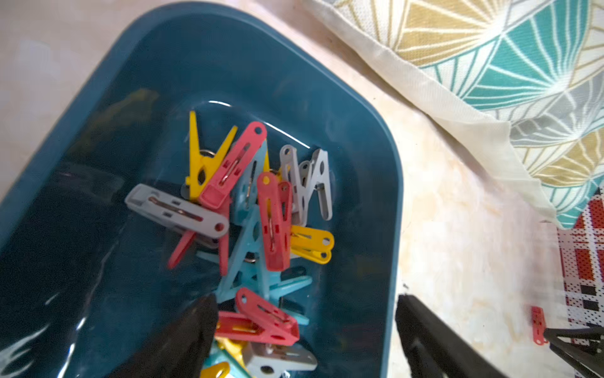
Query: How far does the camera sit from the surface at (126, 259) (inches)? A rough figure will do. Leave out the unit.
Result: 5
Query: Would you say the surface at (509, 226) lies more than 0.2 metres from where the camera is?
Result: Yep.
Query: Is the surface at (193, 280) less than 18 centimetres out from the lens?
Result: Yep.
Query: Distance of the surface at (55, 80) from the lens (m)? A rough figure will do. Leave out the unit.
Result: 0.12
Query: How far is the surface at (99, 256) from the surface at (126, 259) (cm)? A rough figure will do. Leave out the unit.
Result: 1
